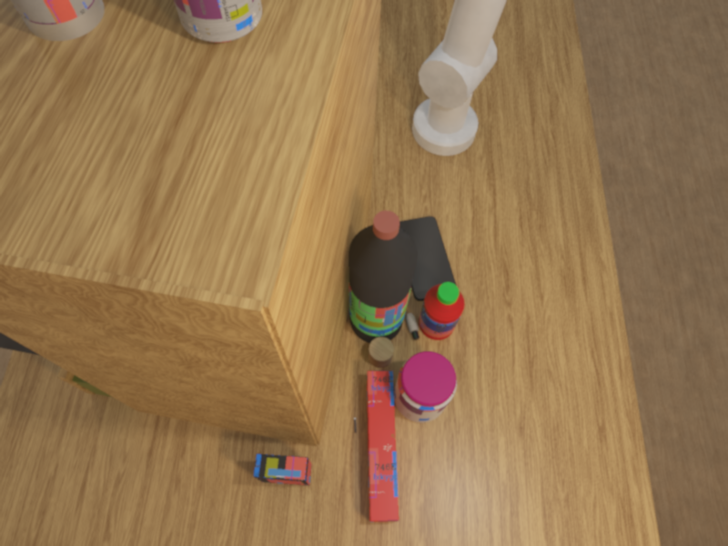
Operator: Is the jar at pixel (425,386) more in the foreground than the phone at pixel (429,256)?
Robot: Yes.
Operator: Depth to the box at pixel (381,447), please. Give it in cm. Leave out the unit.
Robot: 77.8
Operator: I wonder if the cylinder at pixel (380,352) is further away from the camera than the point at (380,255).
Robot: Yes.
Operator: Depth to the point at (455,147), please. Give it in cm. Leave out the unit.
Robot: 103.2
